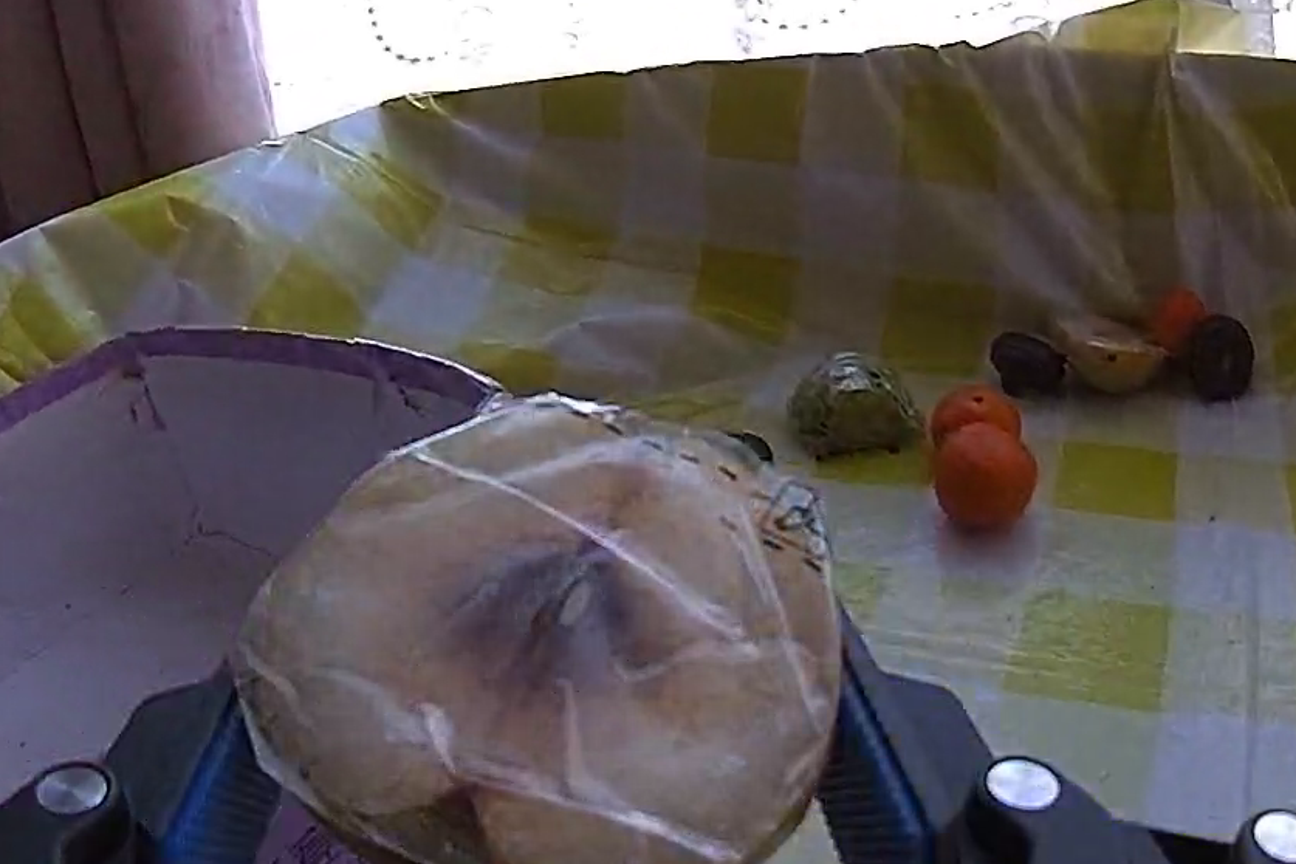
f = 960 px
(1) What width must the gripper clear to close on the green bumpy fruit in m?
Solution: Around 0.060 meters
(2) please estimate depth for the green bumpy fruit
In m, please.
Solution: Around 0.430 meters
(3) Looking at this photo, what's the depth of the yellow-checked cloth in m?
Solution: Around 0.255 meters
